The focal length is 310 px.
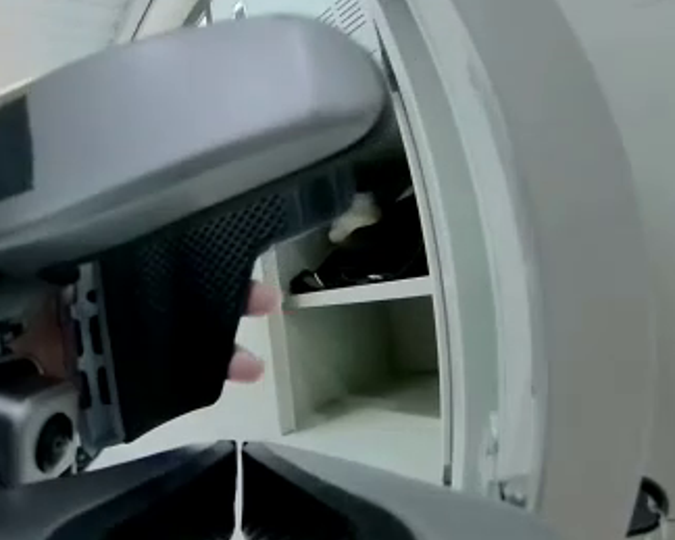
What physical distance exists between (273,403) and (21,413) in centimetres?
41.8

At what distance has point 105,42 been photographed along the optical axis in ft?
5.924

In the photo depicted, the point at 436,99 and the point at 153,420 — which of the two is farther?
the point at 436,99

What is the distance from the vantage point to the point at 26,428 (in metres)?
0.059

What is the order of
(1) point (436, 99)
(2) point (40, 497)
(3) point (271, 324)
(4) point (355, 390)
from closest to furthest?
1. (2) point (40, 497)
2. (1) point (436, 99)
3. (3) point (271, 324)
4. (4) point (355, 390)

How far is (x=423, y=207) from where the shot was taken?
298 mm

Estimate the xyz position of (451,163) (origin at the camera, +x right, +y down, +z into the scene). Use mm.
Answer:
(105, -95, 286)

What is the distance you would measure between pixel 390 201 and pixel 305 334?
270 millimetres

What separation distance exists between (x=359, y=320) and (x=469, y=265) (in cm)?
37.5

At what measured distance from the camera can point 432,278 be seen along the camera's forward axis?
0.294m

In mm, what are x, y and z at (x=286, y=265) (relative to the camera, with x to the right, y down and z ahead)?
(-79, -7, 494)

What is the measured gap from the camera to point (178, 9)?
64.18 inches

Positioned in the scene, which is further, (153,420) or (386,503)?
(153,420)

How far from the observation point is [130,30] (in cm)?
179.5

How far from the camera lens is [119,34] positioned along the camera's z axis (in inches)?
70.48

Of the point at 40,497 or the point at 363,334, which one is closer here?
the point at 40,497

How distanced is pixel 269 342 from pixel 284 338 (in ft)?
0.096

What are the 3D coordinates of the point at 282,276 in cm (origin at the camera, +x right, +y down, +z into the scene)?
(-8.4, 0.9, 48.3)

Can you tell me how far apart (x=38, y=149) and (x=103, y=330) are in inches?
3.34

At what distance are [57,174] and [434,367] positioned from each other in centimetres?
72.0

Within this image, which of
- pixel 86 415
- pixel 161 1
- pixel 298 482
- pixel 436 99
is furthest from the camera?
pixel 161 1

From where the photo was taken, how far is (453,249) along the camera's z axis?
282mm

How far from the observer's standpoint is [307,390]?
1.643 ft
